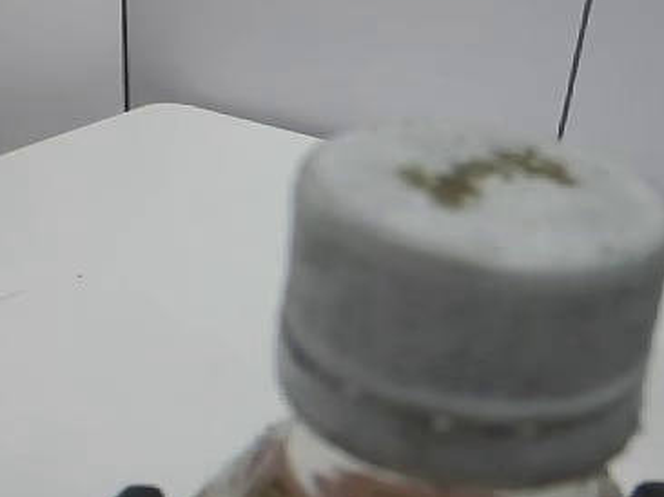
direct distance the spot at pixel (523, 15)–the spot at pixel (24, 340) (centimetres)	38
nearest to cam (the spot at pixel (236, 425)|the spot at pixel (374, 107))	spot at pixel (236, 425)
nearer item, the spot at pixel (22, 467) vs the spot at pixel (329, 87)	spot at pixel (22, 467)
more distant of the spot at pixel (24, 340) / the spot at pixel (523, 15)	spot at pixel (523, 15)
the spot at pixel (149, 209) z-depth (centimetres)	57
the spot at pixel (149, 209) → the spot at pixel (374, 107) length (centimetres)	20
